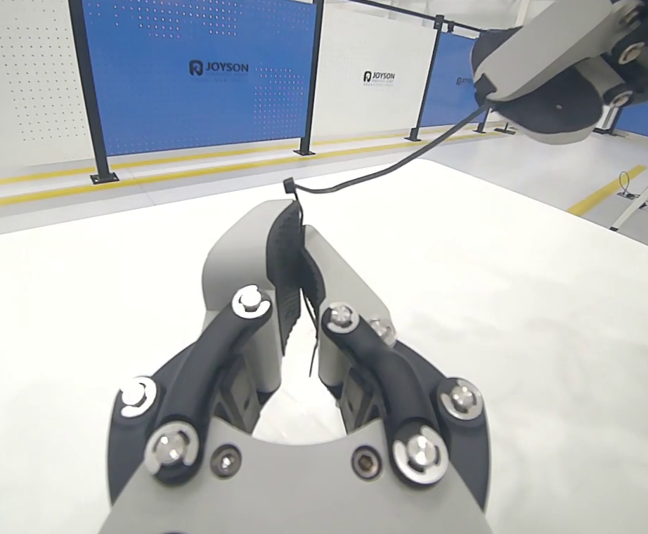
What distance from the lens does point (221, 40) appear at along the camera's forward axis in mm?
1812

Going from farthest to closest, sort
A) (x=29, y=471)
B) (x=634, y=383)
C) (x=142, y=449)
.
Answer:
(x=634, y=383) → (x=29, y=471) → (x=142, y=449)

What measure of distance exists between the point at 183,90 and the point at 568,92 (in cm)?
218.6

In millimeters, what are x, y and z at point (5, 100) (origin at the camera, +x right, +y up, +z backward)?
(-1535, 786, -1344)

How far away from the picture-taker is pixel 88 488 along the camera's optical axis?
17.6cm

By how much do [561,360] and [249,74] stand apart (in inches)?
90.17

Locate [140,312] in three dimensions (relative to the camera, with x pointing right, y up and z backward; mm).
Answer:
(-159, -40, -284)

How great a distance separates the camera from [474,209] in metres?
0.552

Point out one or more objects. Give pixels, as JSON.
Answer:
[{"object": "strap", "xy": [374, 178]}]

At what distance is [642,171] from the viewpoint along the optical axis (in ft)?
9.650

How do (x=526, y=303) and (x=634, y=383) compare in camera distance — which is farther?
(x=526, y=303)

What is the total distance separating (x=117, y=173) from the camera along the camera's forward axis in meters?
1.877

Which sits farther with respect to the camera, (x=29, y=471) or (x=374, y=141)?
(x=374, y=141)

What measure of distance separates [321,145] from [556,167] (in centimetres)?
203.6

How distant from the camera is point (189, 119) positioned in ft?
6.425

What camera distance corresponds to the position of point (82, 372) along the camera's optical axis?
0.228m

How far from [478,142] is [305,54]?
230.3 cm

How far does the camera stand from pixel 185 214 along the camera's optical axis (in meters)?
0.436
